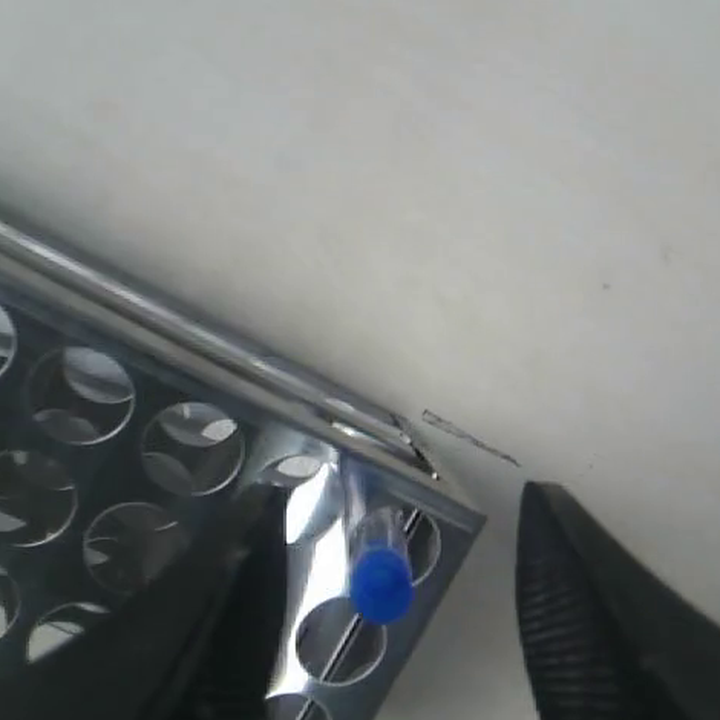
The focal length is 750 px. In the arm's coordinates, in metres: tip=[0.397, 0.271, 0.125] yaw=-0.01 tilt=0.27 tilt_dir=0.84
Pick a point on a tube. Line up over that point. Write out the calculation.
Tube: pixel (377, 570)
Spot straight below the gripper: (358, 429)
Offset right in the image ≈ 0.000 m
Offset up in the image ≈ -0.018 m
Image right, in the arm's axes = (cos(yaw), sin(yaw)) = (cos(-0.01), sin(-0.01)) = (1.000, -0.010)
Image up, in the arm's axes = (-sin(yaw), cos(yaw)) = (0.010, 1.000)
Move = offset right · image right + offset up · image up = 0.000 · (1.000, -0.010) + (-0.018) · (0.010, 1.000) = (0.000, -0.018) m
Goal = tip + move = (0.397, 0.271) + (0.000, -0.018) = (0.397, 0.253) m
Distance to move = √(0.000² + (-0.018)²) = 0.018 m
Already lined up (within 0.02 m)? 0.018 < 0.02, so yes
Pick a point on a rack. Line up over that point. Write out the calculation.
Rack: pixel (108, 445)
Spot straight below the gripper: (358, 429)
Offset right in the image ≈ -0.054 m
Offset up in the image ≈ -0.001 m
Image right, in the arm's axes = (cos(yaw), sin(yaw)) = (cos(-0.01), sin(-0.01)) = (1.000, -0.010)
Image up, in the arm's axes = (-sin(yaw), cos(yaw)) = (0.010, 1.000)
Move = offset right · image right + offset up · image up = -0.054 · (1.000, -0.010) + (-0.001) · (0.010, 1.000) = (-0.054, 0.000) m
Goal = tip + move = (0.397, 0.271) + (-0.054, 0.000) = (0.343, 0.271) m
Distance to move = √((-0.054)² + 0.000²) = 0.054 m
Already lined up (within 0.02 m)? 0.054 ≥ 0.02, so no
